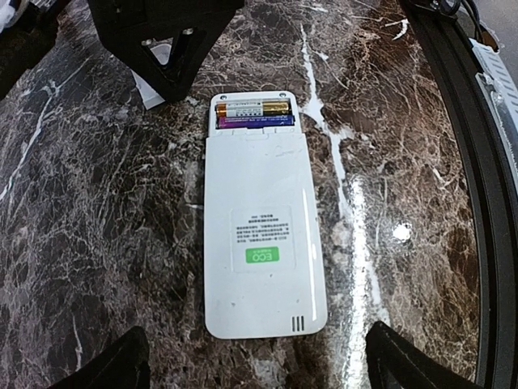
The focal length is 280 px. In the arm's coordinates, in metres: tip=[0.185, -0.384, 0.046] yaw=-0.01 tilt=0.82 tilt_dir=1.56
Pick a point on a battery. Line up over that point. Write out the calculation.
Battery: at (225, 123)
Spot straight below the gripper: (258, 337)
Error right in the picture ~ -0.017 m
Error up in the picture ~ 0.111 m
Picture right, in the arm's axes = (cos(yaw), sin(yaw)) = (cos(-0.01), sin(-0.01)) = (1.000, -0.010)
Picture up, in the arm's axes = (-sin(yaw), cos(yaw)) = (0.010, 1.000)
Move = error right * picture right + error up * picture up = -0.017 * (1.000, -0.010) + 0.111 * (0.010, 1.000) = (-0.016, 0.111) m
New position = tip + move = (0.185, -0.384) + (-0.016, 0.111) = (0.169, -0.273) m
Distance to move = sqrt((-0.016)**2 + 0.111**2) = 0.112 m
Lined up to begin with (within 0.02 m)? 0.112 >= 0.02, so no
